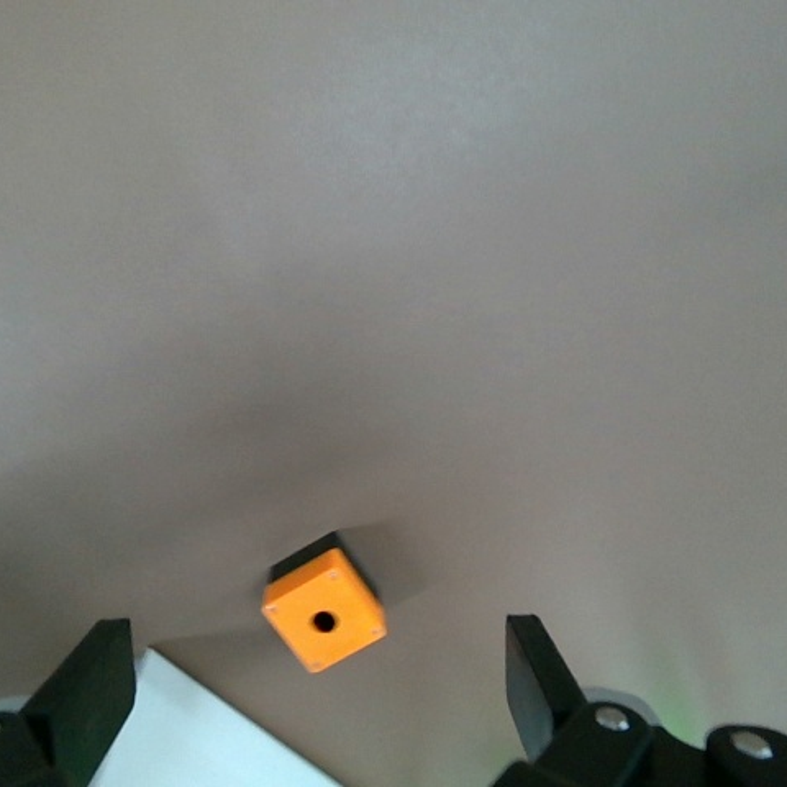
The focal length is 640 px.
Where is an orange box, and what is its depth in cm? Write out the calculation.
Pixel: (322, 607)
Edges: (292, 556), (349, 654)
Size in the image = √((349 - 292)² + (654 - 556)²) = 113 px
Physical size ≈ 9.5 cm
Depth = focal length × physical size / size in the image = 640 × 9.5 / 113 = 53.8 cm
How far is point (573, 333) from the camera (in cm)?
52.1
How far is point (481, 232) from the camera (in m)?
0.495
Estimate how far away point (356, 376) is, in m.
0.525
